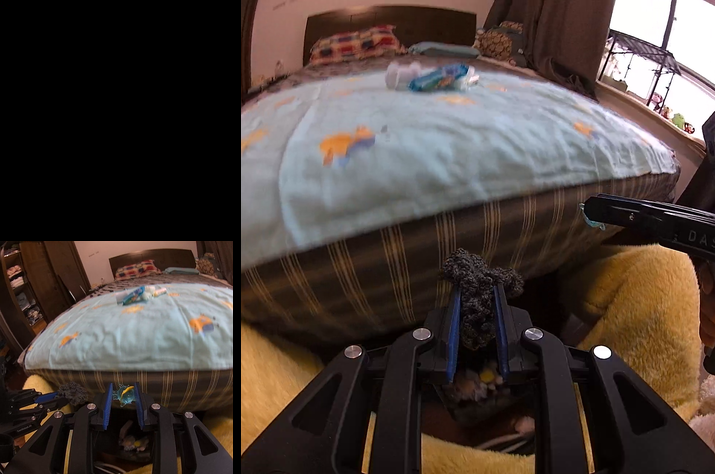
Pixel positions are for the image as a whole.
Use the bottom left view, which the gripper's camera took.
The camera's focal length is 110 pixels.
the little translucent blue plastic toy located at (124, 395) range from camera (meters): 0.124
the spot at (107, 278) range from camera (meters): 1.655
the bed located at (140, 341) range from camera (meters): 0.165
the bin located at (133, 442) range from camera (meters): 0.378
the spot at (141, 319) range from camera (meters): 0.202
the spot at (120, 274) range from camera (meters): 1.278
